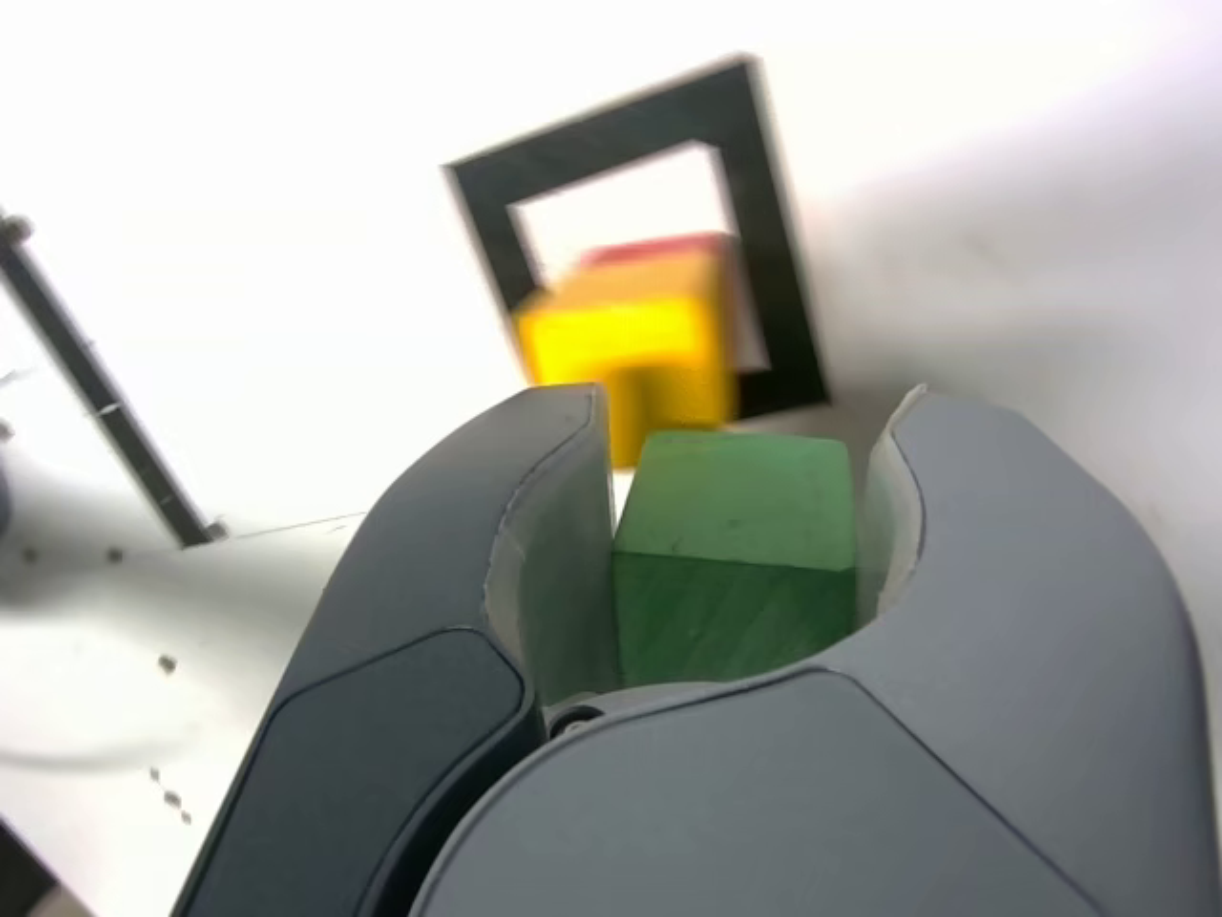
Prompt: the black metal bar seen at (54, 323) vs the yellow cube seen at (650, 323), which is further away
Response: the black metal bar

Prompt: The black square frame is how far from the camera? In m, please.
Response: 0.207 m

